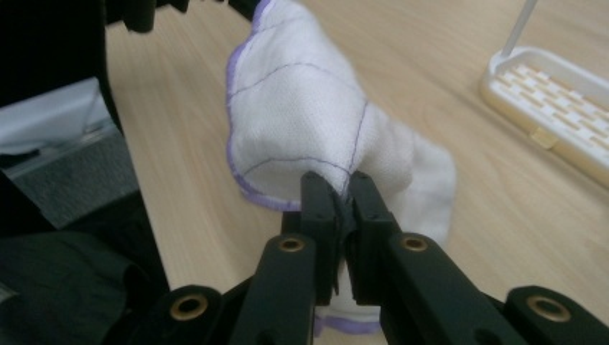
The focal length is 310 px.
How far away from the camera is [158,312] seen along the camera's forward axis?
0.052m

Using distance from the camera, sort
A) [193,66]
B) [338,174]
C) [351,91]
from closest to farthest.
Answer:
[338,174] < [351,91] < [193,66]

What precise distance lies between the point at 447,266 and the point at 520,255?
0.605 ft

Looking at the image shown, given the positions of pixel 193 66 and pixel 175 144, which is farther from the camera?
pixel 193 66

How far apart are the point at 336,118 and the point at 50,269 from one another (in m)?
0.303

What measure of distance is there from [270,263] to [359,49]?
0.328 meters

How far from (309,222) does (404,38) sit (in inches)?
13.33

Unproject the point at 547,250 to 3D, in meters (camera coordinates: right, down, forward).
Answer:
(0.159, 0.051, 0.202)

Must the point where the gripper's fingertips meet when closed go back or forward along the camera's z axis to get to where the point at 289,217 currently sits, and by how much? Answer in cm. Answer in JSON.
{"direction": "back", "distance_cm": 2.5}

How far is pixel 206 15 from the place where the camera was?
1.351 feet

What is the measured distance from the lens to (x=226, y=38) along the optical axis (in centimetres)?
37.7

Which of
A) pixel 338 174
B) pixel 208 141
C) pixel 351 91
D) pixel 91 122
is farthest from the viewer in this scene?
pixel 91 122

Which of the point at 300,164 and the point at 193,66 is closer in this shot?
the point at 300,164

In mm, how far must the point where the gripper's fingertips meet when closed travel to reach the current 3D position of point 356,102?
34

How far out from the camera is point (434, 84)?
30.3 cm

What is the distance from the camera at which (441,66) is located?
1.041 feet

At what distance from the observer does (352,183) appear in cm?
9.5

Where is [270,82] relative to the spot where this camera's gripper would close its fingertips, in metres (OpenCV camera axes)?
(-0.022, -0.043, 0.014)

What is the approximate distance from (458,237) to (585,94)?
178mm

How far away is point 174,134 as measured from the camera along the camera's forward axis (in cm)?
29.0

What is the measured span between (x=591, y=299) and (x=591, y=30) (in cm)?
30.1

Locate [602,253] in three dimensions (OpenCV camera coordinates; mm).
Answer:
(191, 52, 199)

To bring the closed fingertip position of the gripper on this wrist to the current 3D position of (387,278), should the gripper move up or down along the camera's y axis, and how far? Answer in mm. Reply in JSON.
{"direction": "down", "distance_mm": 18}

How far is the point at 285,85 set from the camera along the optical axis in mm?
118

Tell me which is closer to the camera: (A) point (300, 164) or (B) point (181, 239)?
(A) point (300, 164)

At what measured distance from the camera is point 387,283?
0.235ft

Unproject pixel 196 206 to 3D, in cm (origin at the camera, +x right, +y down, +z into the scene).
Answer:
(-8.4, 2.6, 24.4)
